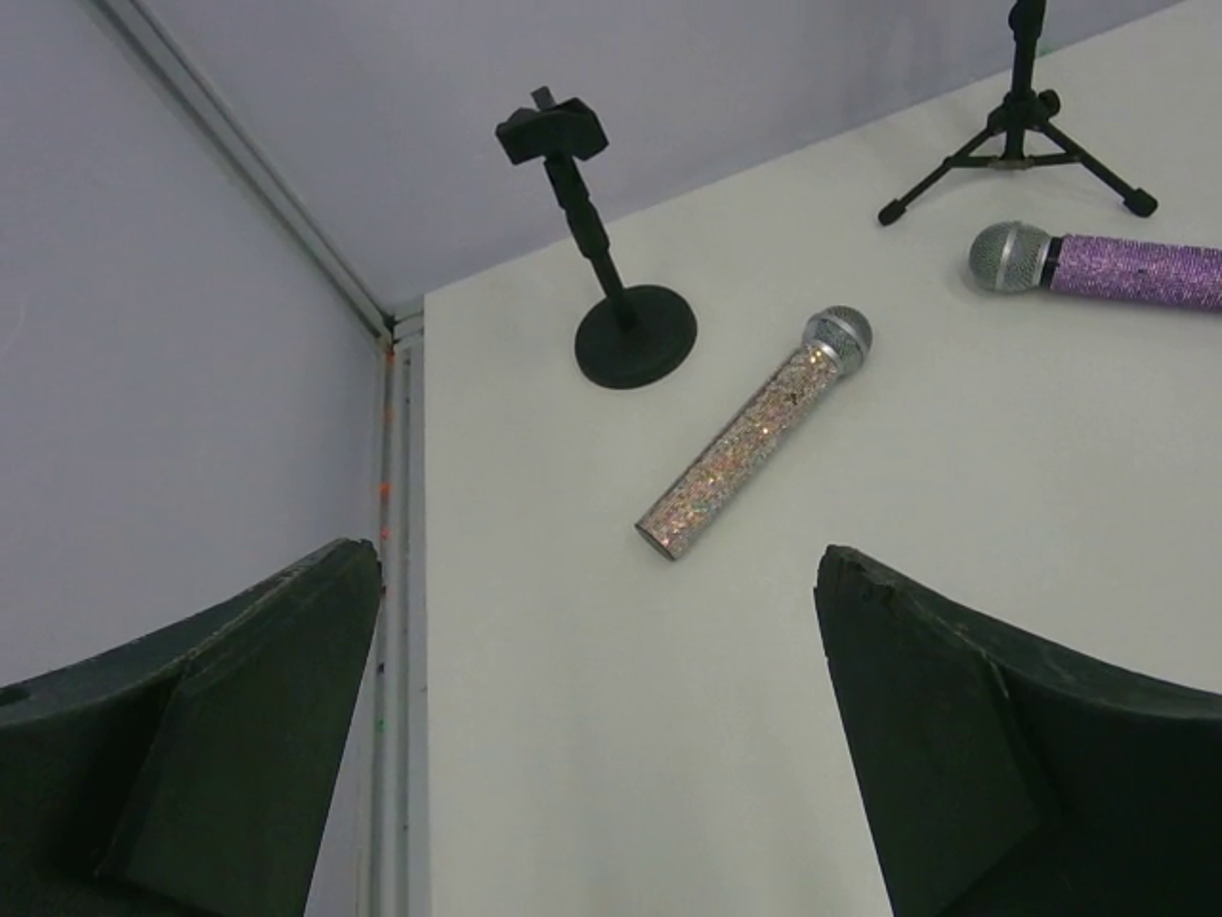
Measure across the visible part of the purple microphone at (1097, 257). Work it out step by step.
True size ≈ 4.0 cm
Edges: (1094, 296), (1099, 237)
Size in pixels = √((1099 - 1094)² + (296 - 237)²) = 59 px
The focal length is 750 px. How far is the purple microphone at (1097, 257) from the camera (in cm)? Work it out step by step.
Depth = focal length · true size / size in pixels = 750 · 4.0 / 59 = 50.8 cm
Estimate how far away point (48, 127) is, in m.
0.475
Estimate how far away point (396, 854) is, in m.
0.498
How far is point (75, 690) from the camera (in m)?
0.072
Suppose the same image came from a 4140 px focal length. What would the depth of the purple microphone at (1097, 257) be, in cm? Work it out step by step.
Depth = focal length · true size / size in pixels = 4140 · 4.0 / 59 = 280.7 cm
